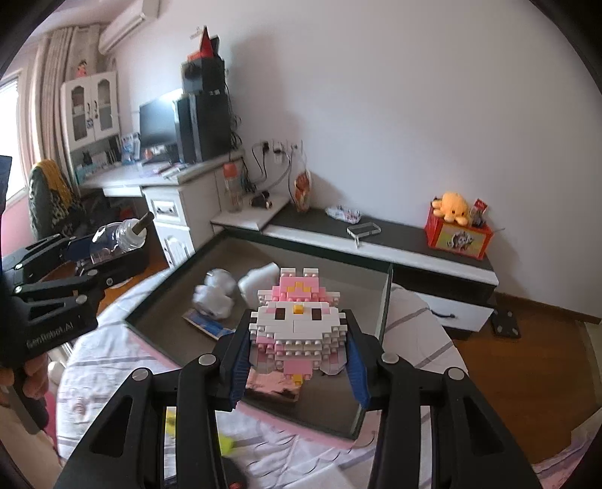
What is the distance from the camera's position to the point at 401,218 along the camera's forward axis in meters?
1.149

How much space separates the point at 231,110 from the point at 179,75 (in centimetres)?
56.2

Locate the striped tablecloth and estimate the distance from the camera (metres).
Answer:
(112, 369), 0.204 metres

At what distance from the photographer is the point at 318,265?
0.341 metres

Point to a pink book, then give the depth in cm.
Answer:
(274, 387), 17.4 cm

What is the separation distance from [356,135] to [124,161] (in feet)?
6.314

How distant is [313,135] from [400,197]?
552mm

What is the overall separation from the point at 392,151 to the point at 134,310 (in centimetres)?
116.0

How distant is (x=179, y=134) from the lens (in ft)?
3.046

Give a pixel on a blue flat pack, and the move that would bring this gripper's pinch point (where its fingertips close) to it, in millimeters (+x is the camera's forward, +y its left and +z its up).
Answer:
(207, 325), offset (131, 110, -46)

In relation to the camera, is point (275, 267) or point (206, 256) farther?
point (206, 256)

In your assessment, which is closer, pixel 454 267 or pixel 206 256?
pixel 206 256

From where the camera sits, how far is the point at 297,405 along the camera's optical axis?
0.195 meters

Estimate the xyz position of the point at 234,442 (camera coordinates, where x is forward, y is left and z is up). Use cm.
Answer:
(16.4, 5.8, -17.6)

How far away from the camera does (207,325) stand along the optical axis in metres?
0.260

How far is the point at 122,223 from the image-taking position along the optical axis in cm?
13.7

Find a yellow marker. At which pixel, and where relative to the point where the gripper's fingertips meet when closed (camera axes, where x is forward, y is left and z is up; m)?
(225,443), offset (0.024, 0.065, -0.133)

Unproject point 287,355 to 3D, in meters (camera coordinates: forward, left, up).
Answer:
(0.090, 0.004, -0.041)

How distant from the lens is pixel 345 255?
1.042ft

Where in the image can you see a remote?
[235, 478]

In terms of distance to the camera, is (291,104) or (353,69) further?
(291,104)

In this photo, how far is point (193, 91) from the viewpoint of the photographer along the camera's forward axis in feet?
2.765
